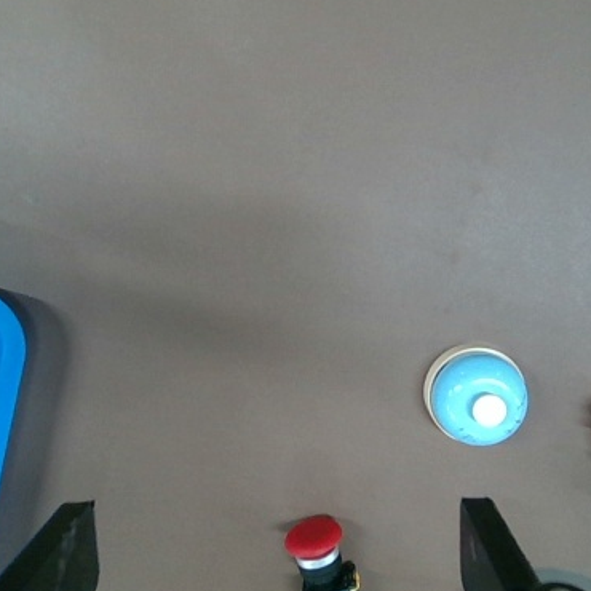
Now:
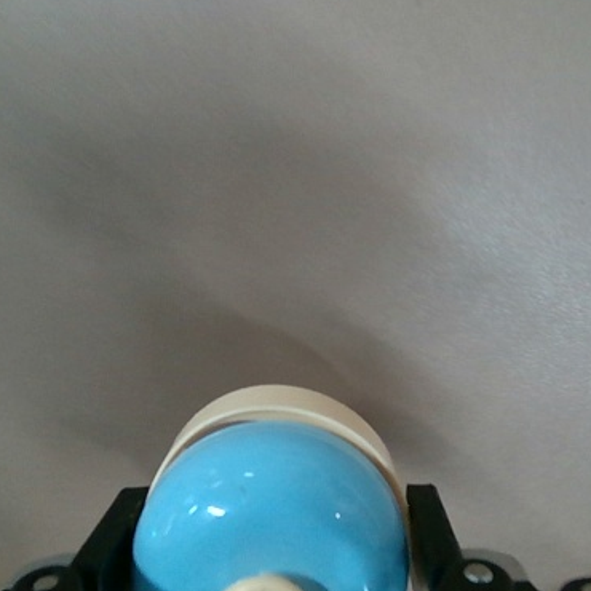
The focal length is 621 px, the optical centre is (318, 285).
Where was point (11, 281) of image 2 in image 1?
[301, 340]
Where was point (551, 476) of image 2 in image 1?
[566, 344]
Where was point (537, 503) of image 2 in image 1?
[564, 358]
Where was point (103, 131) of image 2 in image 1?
[324, 261]
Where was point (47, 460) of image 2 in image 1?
[339, 416]
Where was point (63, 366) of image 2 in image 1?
[335, 370]
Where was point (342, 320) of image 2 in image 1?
[453, 306]
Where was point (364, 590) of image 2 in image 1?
[509, 387]
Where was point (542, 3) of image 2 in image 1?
[492, 150]
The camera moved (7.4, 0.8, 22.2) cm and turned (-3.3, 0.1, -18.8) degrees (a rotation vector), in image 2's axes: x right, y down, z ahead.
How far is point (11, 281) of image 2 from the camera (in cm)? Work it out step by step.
Match in image 1: (301, 340)
Lens distortion: small
Corrected for the turn = (301, 340) rotated by (3.3, -0.1, 18.8) degrees = (289, 296)
Parallax in x = 289 - 11 = 278 px
Pixels from centre = 289 - 318 = -29 px
Depth = (focal length · move right - pixels from centre · move ahead) / parallax = (621 · 7.4 - (-29) · 22.2) / 278 = (4595.4 - (-643.8)) / 278 = 5239.2 / 278 = 18.8 cm
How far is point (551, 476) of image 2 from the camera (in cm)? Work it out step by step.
Match in image 1: (566, 344)
Lens distortion: small
Corrected for the turn = (566, 344) rotated by (3.3, -0.1, 18.8) degrees = (537, 385)
Parallax in y = 385 - 476 = -91 px
Pixels from centre = 385 - 285 = 100 px
Depth = (focal length · move down - pixels from centre · move ahead) / parallax = (621 · 0.8 - 100 · 22.2) / (-91) = (496.8 - 2220) / (-91) = -1723.2 / (-91) = 18.9 cm
